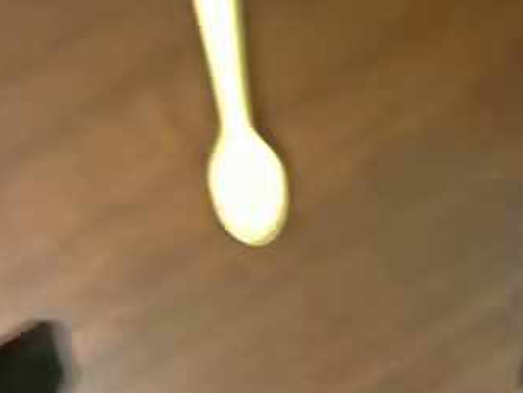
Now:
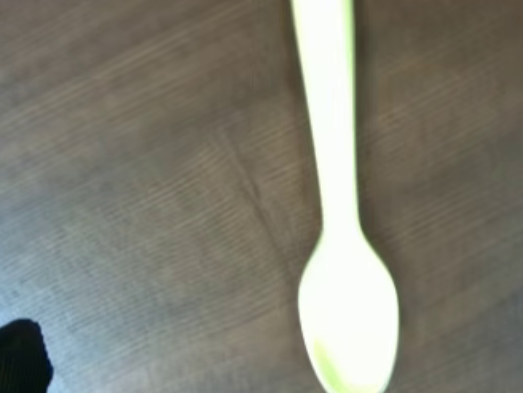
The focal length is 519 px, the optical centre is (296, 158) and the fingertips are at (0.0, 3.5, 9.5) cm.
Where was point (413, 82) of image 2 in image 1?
[283, 34]
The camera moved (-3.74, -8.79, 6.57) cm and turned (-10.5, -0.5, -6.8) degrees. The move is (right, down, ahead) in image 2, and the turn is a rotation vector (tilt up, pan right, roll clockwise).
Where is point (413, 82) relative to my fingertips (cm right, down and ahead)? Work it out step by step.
In image 1: (283, 34)
Lens distortion: small
Corrected for the turn = (283, 34) rotated by (10.5, 0.5, 6.8) degrees = (308, -73)
Disparity in y = -73 − 82 = -155 px
Pixels from centre = -73 − 158 = -231 px
Depth = (focal length × move down − pixels from centre × move ahead) ÷ disparity = (519 × (-8.79) − (-231) × 6.57) ÷ (-155) = (-4562.01 − (-1517.67)) ÷ (-155) = -3044.34 ÷ (-155) = 19.6 cm
Right of the camera = (x − centre x) × depth ÷ focal length = (413 − 296) × 19.6 ÷ 519 = 4.4 cm
Down from the camera = (y − centre y) × depth ÷ focal length = (82 − 158) × 19.6 ÷ 519 = -2.9 cm
From the fingertips = (right, down, depth) − fingertips = (4.4, -2.9, 19.6) − (0.0, 3.5, 9.5) = (4.4, -6.4, 10.1) cm
Between the fingers? no
